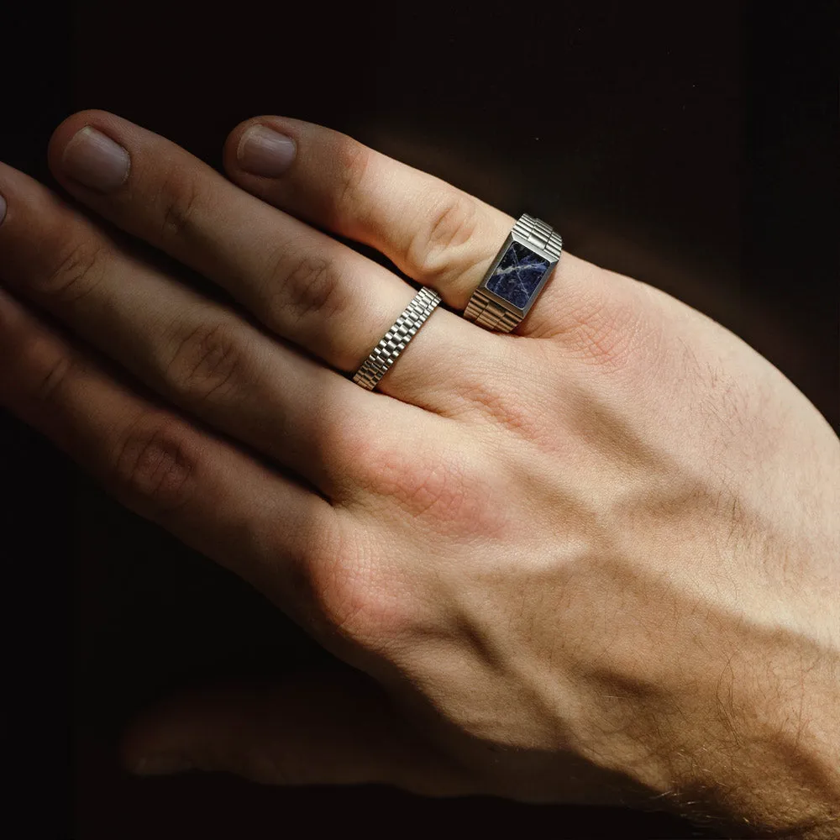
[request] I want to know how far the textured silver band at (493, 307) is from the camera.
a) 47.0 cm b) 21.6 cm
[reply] b)
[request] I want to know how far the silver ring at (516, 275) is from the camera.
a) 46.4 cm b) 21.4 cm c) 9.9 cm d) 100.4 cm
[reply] b)
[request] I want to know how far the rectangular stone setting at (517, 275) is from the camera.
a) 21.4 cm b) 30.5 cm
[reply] a)
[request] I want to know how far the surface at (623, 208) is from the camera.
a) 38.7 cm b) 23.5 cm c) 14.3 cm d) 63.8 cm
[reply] b)
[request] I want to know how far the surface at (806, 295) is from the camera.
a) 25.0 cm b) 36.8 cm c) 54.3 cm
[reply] a)
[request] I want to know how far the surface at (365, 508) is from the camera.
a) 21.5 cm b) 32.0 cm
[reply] a)
